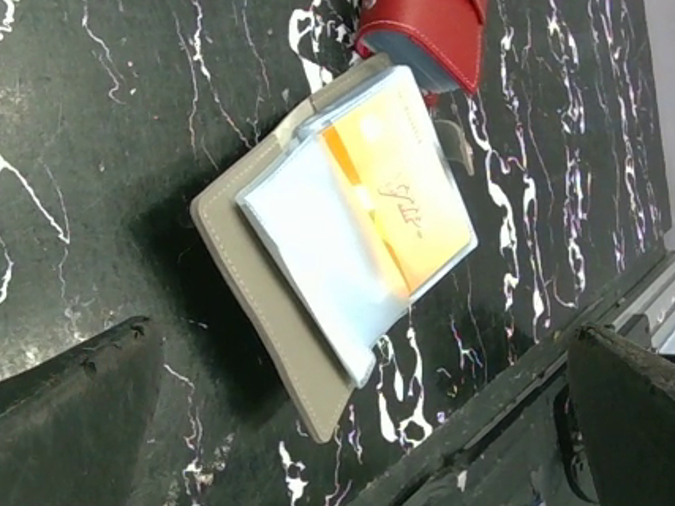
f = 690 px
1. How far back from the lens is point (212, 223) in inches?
8.7
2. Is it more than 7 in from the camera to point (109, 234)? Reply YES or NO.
YES
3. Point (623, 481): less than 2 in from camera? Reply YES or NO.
NO
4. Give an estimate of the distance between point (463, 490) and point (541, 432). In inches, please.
4.1
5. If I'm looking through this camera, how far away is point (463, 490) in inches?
15.1
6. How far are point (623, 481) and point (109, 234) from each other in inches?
6.7
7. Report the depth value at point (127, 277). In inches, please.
9.0
